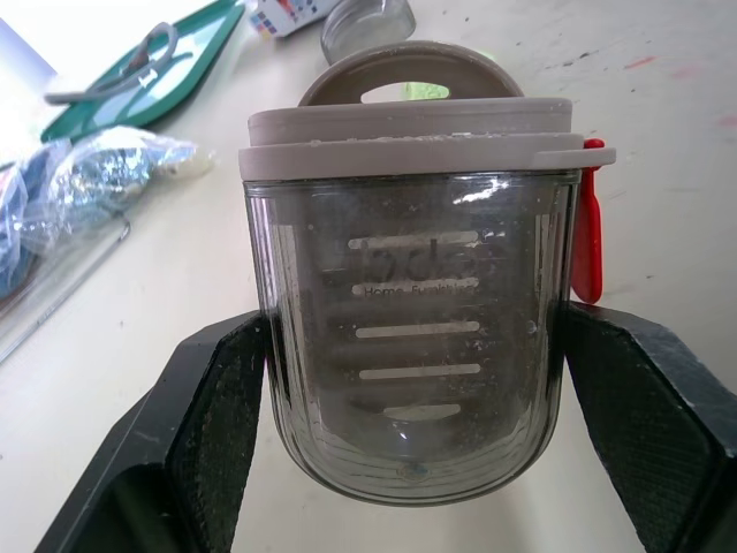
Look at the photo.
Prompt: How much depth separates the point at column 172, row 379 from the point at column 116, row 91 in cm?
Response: roughly 41.0 cm

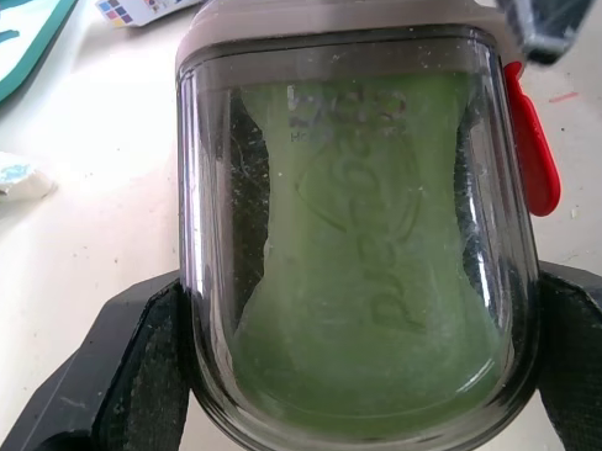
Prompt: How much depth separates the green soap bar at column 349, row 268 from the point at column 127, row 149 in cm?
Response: roughly 19.4 cm

